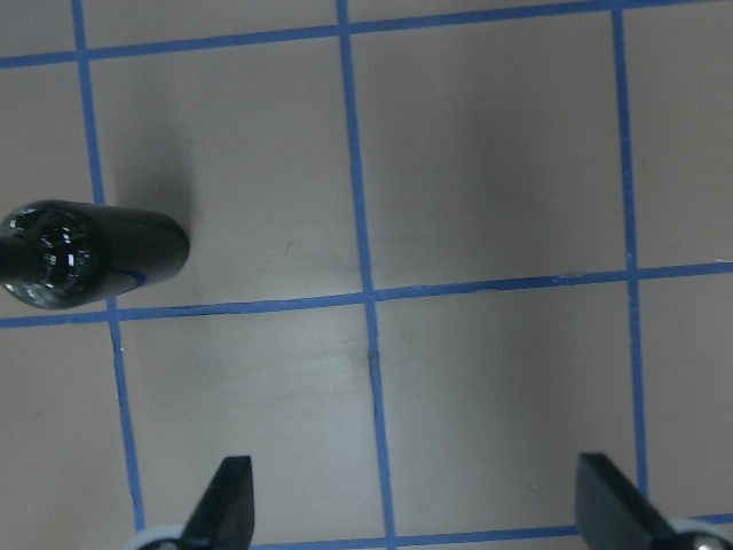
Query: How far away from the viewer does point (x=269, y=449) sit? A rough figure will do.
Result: 50 centimetres
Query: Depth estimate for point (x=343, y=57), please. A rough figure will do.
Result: 47 centimetres
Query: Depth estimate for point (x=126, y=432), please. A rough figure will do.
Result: 51 centimetres
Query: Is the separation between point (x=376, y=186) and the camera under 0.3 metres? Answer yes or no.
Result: No
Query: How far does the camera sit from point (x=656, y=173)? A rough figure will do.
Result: 47 centimetres
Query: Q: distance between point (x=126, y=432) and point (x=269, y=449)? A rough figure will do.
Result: 14 centimetres
